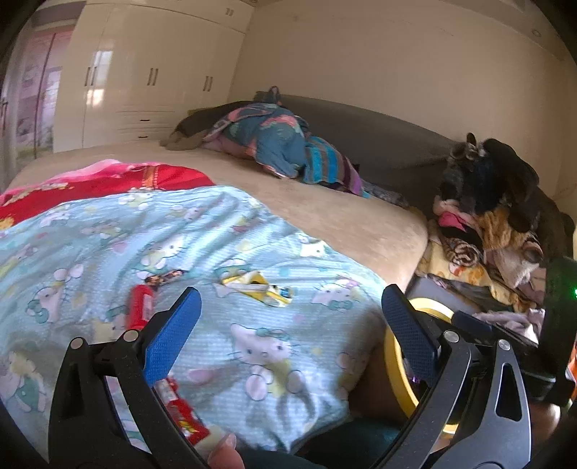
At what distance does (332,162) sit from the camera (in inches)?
46.86

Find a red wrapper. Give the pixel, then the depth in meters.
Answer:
(139,307), 0.230 meters

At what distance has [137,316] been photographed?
0.703 feet

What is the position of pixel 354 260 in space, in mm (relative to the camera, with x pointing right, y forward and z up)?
(171, 557, -80)

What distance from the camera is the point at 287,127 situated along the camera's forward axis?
43.10 inches

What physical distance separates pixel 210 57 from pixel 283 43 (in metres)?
0.994

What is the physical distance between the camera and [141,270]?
306mm

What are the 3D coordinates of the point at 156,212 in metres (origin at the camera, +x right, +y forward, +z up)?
(-0.326, 0.479, 0.042)

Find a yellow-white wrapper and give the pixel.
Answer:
(258,287)

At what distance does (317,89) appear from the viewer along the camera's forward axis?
6.341ft

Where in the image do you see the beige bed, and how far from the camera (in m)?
(343, 217), 0.840 m

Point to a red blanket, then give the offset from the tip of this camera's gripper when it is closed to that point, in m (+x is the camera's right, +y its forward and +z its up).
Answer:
[119, 177], offset (-0.596, 0.471, 0.220)

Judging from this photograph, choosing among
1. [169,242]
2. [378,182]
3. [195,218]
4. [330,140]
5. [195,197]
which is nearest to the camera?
[169,242]

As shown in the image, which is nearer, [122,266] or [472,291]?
[122,266]

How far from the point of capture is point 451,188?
861 mm

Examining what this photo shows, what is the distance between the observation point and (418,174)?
1.353 m

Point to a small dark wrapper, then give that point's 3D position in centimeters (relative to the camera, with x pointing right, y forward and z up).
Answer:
[164,278], at (-20.3, 31.7, -8.0)

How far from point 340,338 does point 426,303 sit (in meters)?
0.188

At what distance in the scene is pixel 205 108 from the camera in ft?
4.885

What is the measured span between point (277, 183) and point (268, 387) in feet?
3.190

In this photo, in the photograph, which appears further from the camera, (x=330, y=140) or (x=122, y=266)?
(x=330, y=140)

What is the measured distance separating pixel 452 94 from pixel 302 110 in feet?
4.583
